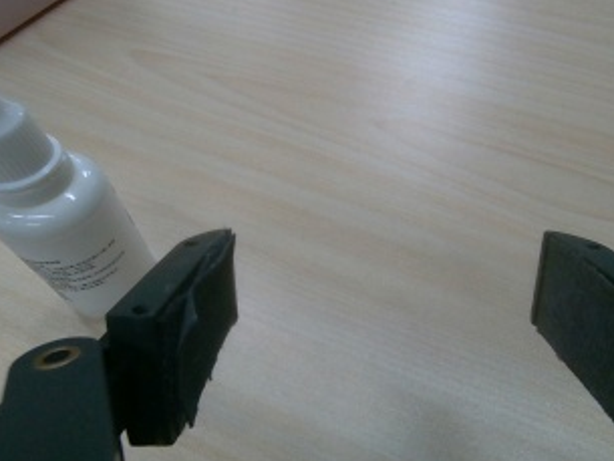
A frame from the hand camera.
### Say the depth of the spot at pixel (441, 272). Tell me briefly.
Approximately 16.2 centimetres.

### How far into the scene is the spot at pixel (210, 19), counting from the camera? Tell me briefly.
Roughly 27.4 centimetres.

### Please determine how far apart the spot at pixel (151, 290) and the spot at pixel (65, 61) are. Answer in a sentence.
That's roughly 23.3 centimetres.

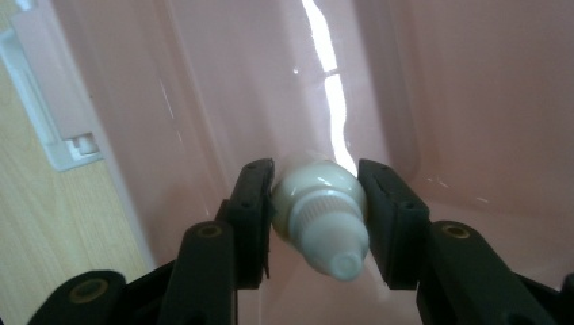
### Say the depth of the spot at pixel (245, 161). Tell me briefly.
Approximately 21.0 centimetres.

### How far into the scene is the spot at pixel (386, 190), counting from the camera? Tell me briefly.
Roughly 8.1 centimetres.

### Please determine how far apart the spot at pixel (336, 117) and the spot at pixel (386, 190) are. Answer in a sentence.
That's roughly 13.6 centimetres.

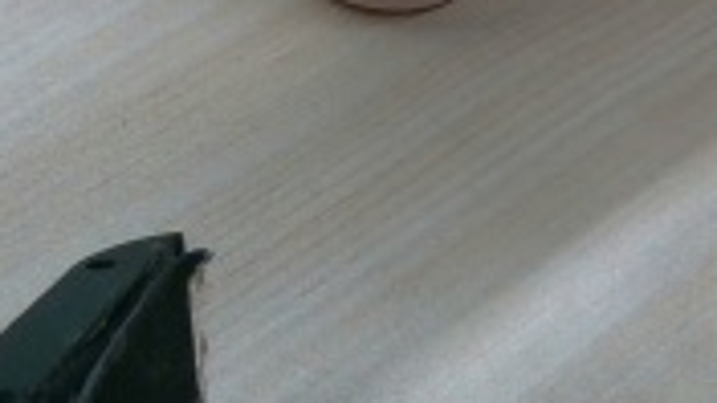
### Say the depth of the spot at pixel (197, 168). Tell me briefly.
Approximately 14.4 centimetres.

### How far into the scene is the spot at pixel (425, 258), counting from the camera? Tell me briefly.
Roughly 13.4 centimetres.

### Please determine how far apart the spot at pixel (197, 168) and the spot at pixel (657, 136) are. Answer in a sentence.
That's roughly 7.5 centimetres.

